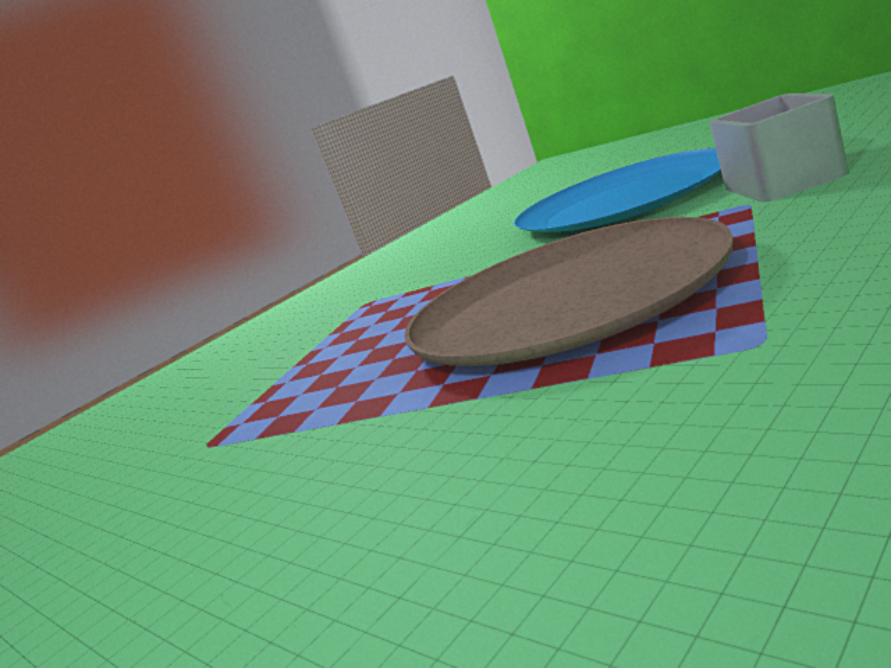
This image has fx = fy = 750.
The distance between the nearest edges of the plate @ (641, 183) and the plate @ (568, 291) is 5.2 cm.
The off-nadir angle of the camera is 73°.
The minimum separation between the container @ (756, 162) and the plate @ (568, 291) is 7.7 cm.
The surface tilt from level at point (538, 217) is 21°.
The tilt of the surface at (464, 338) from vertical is 90°.
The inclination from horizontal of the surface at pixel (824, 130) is 90°.
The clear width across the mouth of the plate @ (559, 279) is 22.1 cm.
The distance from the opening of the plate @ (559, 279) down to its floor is 1.4 cm.
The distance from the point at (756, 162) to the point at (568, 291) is 18.5 cm.
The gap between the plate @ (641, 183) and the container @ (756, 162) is 0.7 cm.
